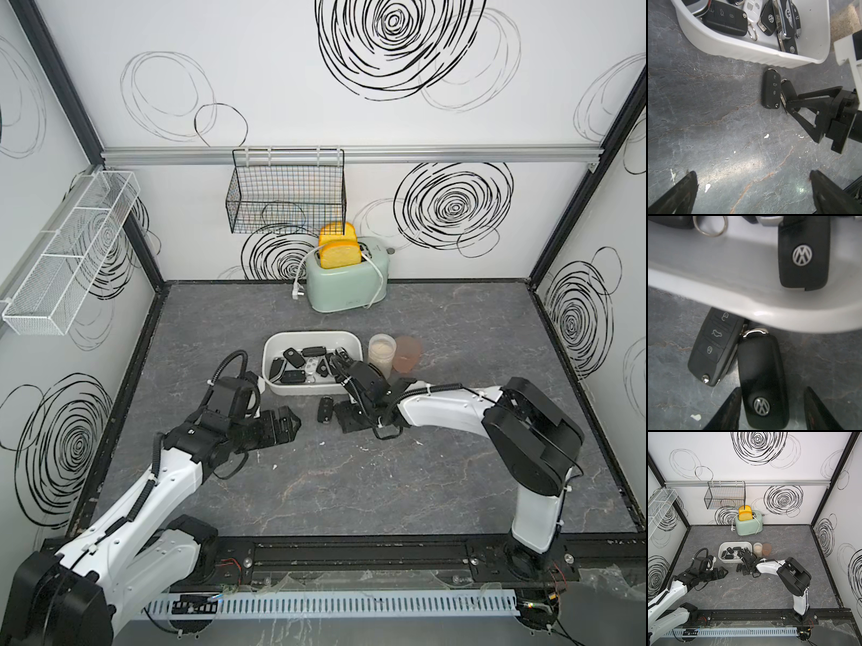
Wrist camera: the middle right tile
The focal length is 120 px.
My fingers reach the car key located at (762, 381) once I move 0.01 m to the left, 0.01 m up and 0.00 m back.
